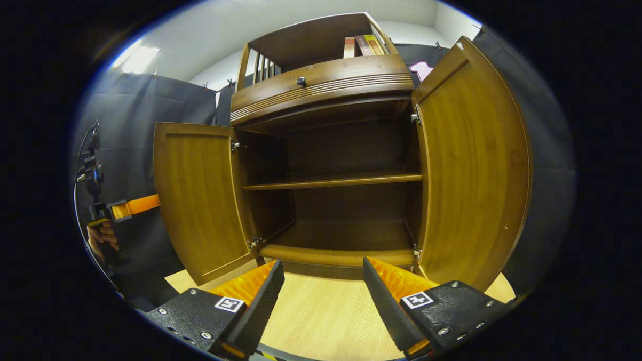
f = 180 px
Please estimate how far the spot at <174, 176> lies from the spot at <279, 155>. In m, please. approx. 0.559m
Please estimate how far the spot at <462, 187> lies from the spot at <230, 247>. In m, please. approx. 0.656m
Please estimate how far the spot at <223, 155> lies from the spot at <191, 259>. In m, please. approx. 0.403m
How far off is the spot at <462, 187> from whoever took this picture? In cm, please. approx. 20.4cm
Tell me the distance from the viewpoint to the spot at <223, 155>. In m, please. approx. 0.513m
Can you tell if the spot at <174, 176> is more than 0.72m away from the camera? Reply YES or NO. NO
